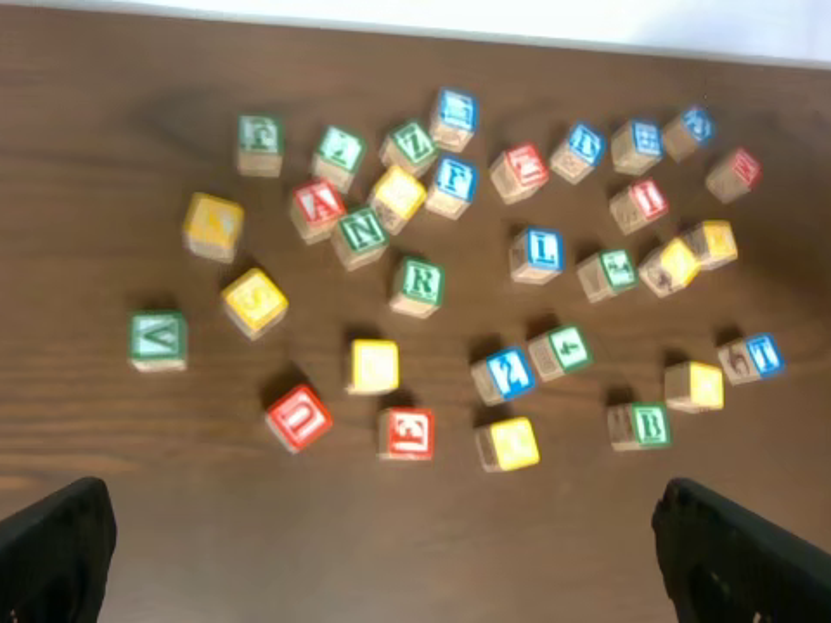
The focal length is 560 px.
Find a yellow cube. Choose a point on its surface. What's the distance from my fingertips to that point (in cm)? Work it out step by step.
Where the fingertips would meet: pixel (374, 511), depth ≈ 9.5 cm
Yellow cube: pixel (255, 300), depth ≈ 36.6 cm
Ahead = object depth - fingertip depth = 36.6 - 9.5 = 27.1 cm
Right of the fingertips ≈ -8.0 cm
Down from the fingertips ≈ -4.2 cm
Distance = √(ahead² + right² + down²) = √(27.1² + (-8.0)² + (-4.2)²) = 28.6 cm
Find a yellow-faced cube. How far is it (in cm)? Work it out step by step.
Position in the image: (212, 224)
Edges: (203, 257), (221, 199)
Span in pixels = √((221 - 203)² + (257 - 199)²) = 61 px
Physical span ≈ 4.2 cm
Distance from the camera = focal length × physical span / span in pixels = 560 × 4.2 / 61 = 38.6 cm
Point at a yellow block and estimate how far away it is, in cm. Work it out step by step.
Position in the image: (511, 433)
Edges: (509, 421), (520, 468)
Span in pixels = √((520 - 509)² + (468 - 421)²) = 48 px
Physical span ≈ 3.2 cm
Distance from the camera = focal length × physical span / span in pixels = 560 × 3.2 / 48 = 37.3 cm
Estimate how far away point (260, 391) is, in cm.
37.9
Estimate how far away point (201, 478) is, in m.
0.355
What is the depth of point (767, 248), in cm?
54.3
